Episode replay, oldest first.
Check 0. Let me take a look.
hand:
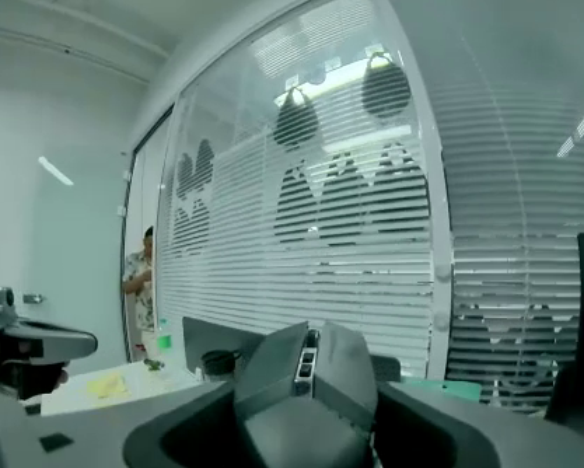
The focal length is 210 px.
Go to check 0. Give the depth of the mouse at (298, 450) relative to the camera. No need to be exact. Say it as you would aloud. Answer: fifty-four millimetres
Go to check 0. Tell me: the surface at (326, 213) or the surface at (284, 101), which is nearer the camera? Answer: the surface at (326, 213)
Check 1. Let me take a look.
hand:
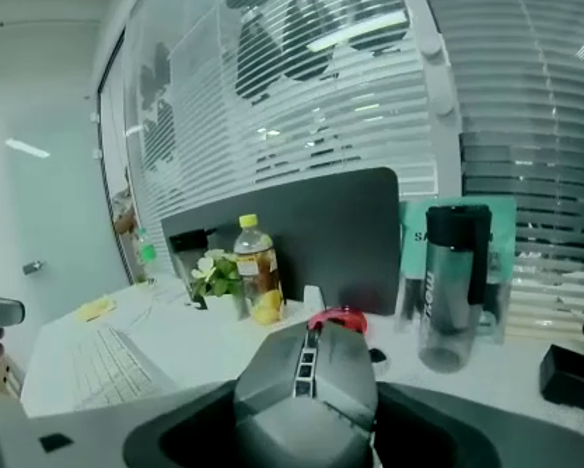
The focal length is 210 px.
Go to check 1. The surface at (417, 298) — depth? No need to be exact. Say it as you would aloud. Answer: two hundred fifty-eight millimetres
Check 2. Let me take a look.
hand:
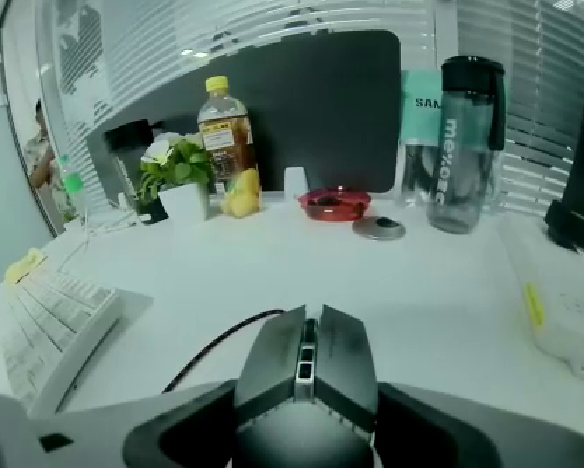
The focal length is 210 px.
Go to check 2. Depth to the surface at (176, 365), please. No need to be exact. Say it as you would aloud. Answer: one hundred eighteen millimetres
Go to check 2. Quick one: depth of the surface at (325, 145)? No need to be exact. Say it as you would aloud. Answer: three hundred seventeen millimetres
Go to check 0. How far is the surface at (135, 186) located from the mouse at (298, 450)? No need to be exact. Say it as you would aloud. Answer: two thousand one hundred eighty-two millimetres
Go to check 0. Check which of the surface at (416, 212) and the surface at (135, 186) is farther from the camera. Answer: the surface at (135, 186)
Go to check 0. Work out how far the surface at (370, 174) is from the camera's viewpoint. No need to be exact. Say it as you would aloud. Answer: five hundred six millimetres
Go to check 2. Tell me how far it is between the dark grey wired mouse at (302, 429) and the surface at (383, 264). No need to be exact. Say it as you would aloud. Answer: one hundred fifty-nine millimetres
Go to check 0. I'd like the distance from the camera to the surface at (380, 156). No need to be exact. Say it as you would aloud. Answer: four hundred ninety-nine millimetres
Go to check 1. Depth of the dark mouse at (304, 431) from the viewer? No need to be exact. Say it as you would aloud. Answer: fifty-eight millimetres
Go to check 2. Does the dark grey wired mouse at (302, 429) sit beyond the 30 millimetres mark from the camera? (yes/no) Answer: yes
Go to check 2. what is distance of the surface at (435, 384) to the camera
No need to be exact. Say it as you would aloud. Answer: eighty-three millimetres
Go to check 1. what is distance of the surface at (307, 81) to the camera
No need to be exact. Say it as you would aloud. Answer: four hundred two millimetres
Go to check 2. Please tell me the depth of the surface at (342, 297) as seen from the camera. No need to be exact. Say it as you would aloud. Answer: one hundred fifty-six millimetres
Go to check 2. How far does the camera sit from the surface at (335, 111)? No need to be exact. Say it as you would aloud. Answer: two hundred eighty-eight millimetres
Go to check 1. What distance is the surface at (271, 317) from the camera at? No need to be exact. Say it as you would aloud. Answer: three hundred sixty-seven millimetres
